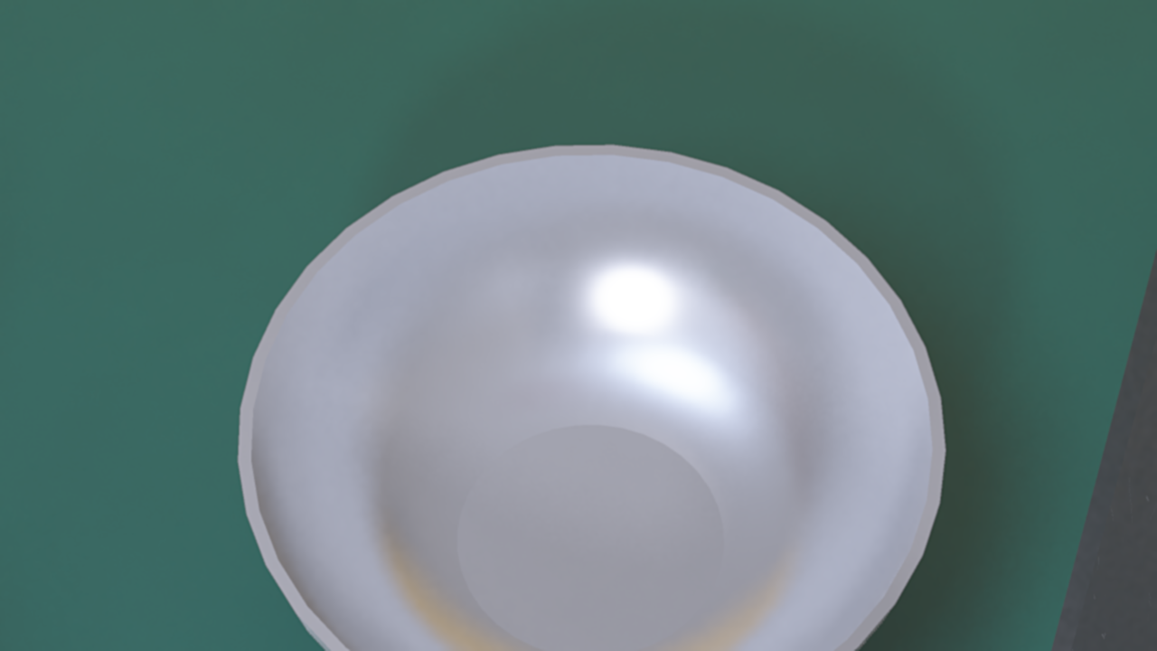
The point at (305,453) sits 0.790 metres from the camera.
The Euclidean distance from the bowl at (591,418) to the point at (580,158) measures 0.067 metres.
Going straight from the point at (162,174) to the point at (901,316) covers 0.213 metres.
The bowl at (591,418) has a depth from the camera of 0.825 metres.
